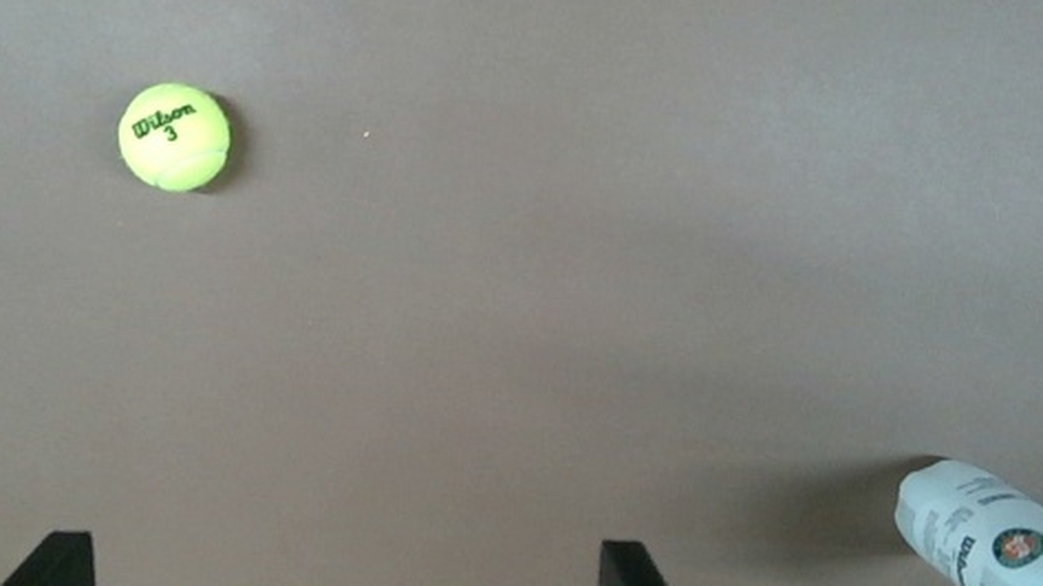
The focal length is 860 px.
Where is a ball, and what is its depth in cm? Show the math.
Position in the image: (177, 135)
Endpoints: (120, 137), (230, 137)
Size in the image = 230 − 120 = 110 px
Physical size ≈ 6.8 cm
Depth = focal length × physical size ÷ size in the image = 860 × 6.8 ÷ 110 = 53.2 cm
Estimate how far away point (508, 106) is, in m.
0.576
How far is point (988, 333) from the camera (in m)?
0.590
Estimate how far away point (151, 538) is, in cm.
63.7
